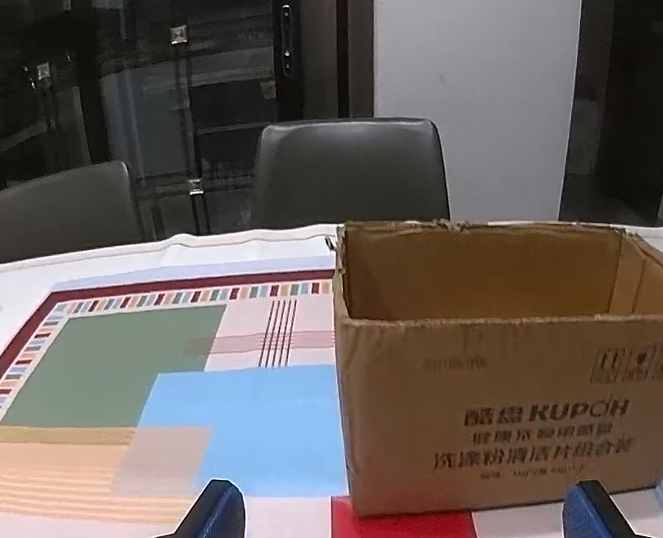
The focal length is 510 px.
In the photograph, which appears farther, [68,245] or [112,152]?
[112,152]

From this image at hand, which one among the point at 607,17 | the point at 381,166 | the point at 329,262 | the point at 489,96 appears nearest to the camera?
the point at 329,262

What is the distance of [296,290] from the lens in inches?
23.27

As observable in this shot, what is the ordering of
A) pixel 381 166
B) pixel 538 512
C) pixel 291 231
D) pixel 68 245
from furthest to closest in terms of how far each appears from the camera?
pixel 381 166, pixel 68 245, pixel 291 231, pixel 538 512

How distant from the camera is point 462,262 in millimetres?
372

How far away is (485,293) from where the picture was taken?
1.255 ft

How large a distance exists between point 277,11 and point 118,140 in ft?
2.169

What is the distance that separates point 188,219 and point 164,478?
144.2cm

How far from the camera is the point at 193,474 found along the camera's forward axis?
1.149 ft

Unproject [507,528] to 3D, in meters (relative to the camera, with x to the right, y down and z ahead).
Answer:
(0.113, 0.169, 0.284)

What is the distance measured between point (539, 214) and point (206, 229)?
109.1cm

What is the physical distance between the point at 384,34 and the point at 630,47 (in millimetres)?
2427

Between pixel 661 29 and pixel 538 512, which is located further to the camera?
pixel 661 29

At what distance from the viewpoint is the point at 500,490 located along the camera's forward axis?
0.934ft

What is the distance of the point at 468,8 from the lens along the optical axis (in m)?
1.231

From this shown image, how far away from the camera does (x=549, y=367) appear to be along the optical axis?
24.1cm

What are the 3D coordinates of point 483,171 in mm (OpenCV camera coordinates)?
(445, -301, 1450)

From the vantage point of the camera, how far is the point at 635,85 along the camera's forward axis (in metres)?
2.695

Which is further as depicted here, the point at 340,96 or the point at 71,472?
the point at 340,96

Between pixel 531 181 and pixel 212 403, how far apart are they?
1314 millimetres

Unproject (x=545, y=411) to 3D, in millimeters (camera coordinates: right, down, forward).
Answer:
(118, 77, 254)

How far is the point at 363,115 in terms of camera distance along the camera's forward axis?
1400 mm

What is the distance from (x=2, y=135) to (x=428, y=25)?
1525mm
